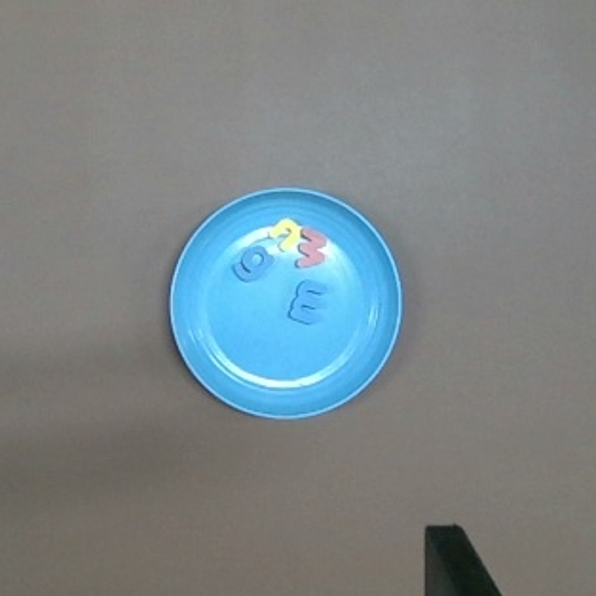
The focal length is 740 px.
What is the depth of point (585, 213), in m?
0.654
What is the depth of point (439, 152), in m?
0.648
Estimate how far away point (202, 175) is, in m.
0.642
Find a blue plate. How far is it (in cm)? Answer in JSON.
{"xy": [285, 291], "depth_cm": 64.3}
